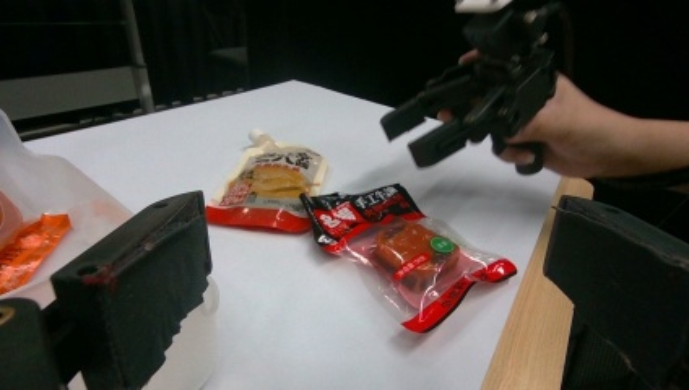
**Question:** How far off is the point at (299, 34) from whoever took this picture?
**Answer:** 142.7cm

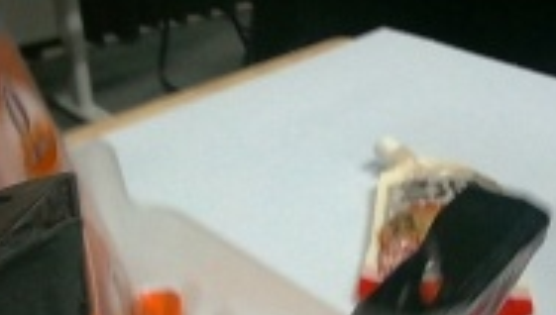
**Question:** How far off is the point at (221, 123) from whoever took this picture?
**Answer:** 53.2cm

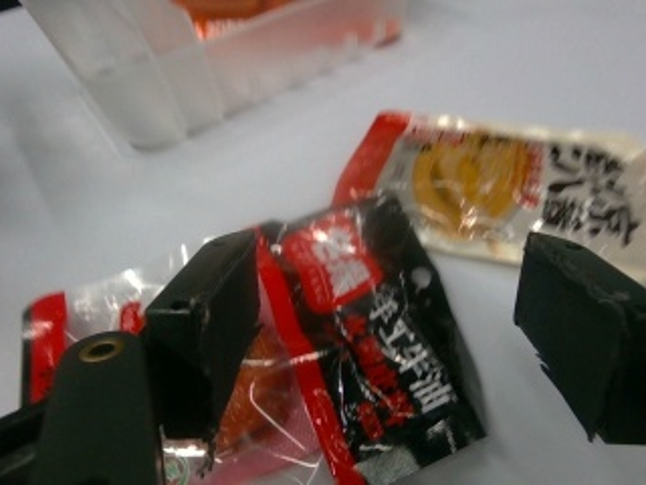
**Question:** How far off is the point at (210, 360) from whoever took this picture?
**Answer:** 7.3cm

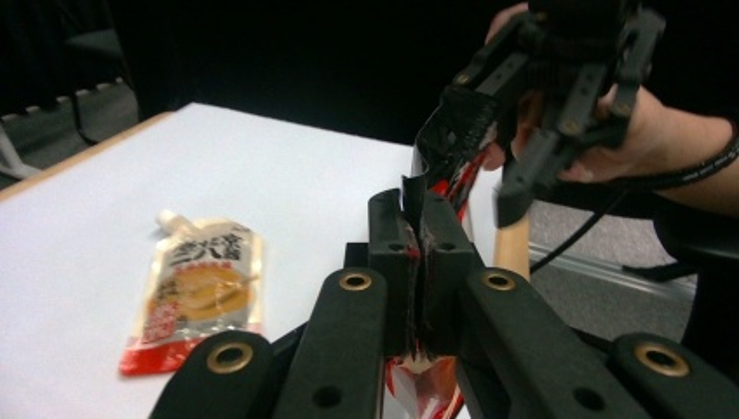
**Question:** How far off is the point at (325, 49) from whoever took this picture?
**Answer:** 111.4cm

